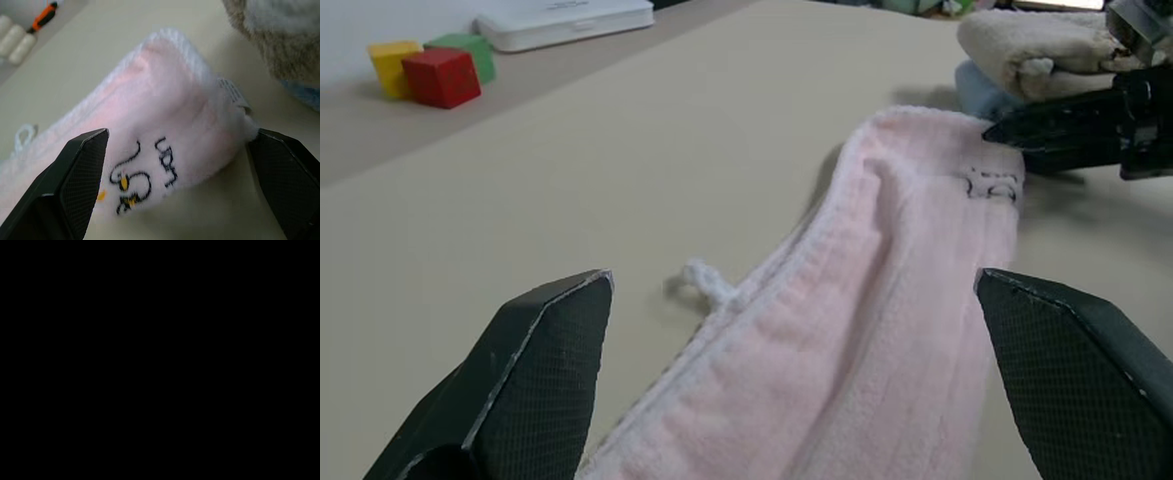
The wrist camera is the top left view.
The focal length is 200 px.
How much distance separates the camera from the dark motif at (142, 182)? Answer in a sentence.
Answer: From the look of it, the dark motif at (142, 182) is 111 mm from the camera.
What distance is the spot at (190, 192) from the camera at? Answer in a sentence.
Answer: The spot at (190, 192) appears at a camera distance of 96 mm.
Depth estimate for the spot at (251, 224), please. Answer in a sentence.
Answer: The spot at (251, 224) lies at roughly 80 mm from the camera.
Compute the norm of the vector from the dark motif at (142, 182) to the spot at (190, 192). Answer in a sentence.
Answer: The vector from the dark motif at (142, 182) to the spot at (190, 192) has a length of 28 mm.
